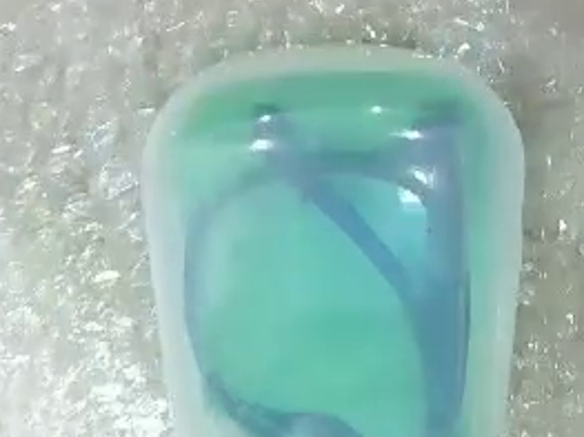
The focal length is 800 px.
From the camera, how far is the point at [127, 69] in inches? 5.6in
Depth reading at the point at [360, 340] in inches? 5.2in
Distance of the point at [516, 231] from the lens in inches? 5.3in
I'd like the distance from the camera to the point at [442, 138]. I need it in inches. 4.9in
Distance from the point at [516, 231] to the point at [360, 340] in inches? 1.3in
